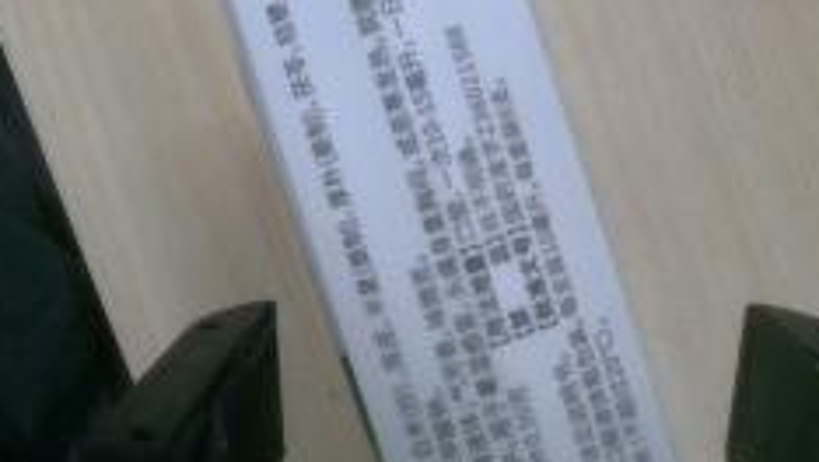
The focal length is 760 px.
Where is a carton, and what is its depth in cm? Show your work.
Location: (467, 197)
Edges: (341, 344), (610, 256)
Size in pixels = sqrt((610 - 341)^2 + (344 - 256)^2) = 283 px
Physical size: about 2.6 cm
Depth = focal length * physical size / size in pixels = 760 * 2.6 / 283 = 7.0 cm
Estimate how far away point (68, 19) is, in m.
0.152
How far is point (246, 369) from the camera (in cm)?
8.4
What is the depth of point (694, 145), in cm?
17.0
